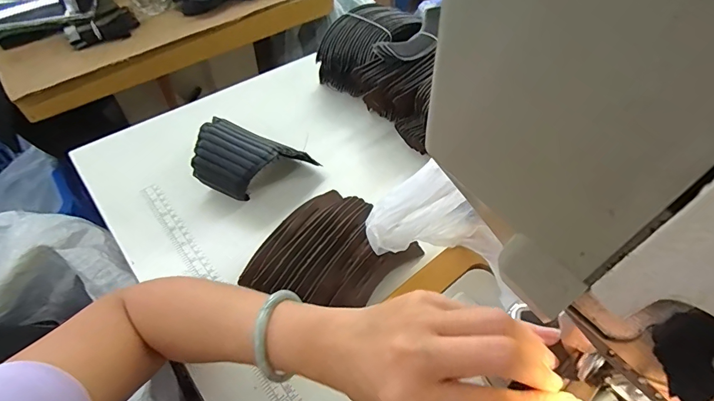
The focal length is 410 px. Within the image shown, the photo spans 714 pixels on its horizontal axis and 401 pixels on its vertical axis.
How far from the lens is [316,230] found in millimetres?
431

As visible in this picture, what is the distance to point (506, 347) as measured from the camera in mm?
169

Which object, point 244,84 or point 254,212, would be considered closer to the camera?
point 254,212

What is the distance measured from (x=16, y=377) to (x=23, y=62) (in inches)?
21.82

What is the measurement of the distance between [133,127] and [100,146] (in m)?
0.047

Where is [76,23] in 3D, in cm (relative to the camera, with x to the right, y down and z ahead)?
(-42.8, -27.0, 63.1)

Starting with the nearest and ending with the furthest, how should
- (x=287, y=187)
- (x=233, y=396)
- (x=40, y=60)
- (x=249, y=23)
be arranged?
(x=233, y=396), (x=287, y=187), (x=40, y=60), (x=249, y=23)

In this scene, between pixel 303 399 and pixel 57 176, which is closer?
pixel 303 399

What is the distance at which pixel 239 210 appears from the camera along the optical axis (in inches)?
19.02

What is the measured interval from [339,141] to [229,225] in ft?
0.604

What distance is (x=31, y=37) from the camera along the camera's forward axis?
62.1 cm

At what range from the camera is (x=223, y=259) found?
447 millimetres

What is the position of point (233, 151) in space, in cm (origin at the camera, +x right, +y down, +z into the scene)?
(-13.6, -5.3, 45.2)

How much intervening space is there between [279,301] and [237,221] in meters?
0.216

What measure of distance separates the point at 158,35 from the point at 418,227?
1.722 feet

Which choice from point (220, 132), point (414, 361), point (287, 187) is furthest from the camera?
point (287, 187)

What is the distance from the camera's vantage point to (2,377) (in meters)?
0.244

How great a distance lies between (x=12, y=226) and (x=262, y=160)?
423 mm

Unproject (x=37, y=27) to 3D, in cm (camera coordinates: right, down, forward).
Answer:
(-48.3, -26.1, 62.4)

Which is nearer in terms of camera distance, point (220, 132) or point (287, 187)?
point (220, 132)

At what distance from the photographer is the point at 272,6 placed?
2.352 ft

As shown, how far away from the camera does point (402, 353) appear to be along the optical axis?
0.607 ft

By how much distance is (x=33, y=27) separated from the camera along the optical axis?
62.2cm
